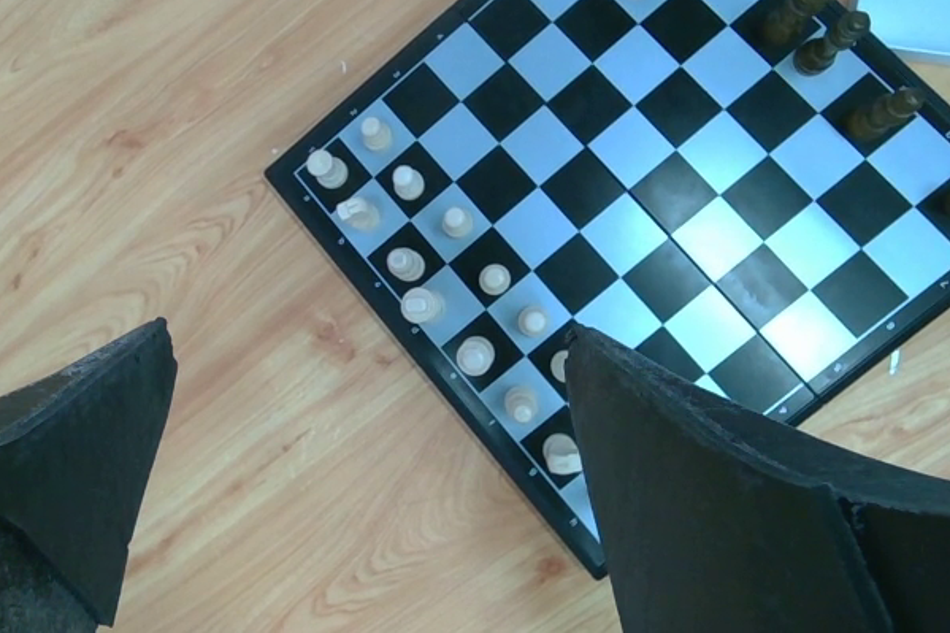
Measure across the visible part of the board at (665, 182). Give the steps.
Physical size ≈ 24.4 cm
Opposite edges: (429, 377), (798, 74)
Size in pixels = √((798 - 429)² + (377 - 74)²) = 477 px
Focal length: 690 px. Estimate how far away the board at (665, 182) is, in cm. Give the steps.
Depth = focal length · physical size / size in pixels = 690 · 24.4 / 477 = 35.3 cm
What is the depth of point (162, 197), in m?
0.42
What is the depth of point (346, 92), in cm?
40.5
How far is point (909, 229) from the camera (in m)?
0.33
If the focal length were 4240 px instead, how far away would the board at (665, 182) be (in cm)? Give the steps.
Depth = focal length · physical size / size in pixels = 4240 · 24.4 / 477 = 216.9 cm
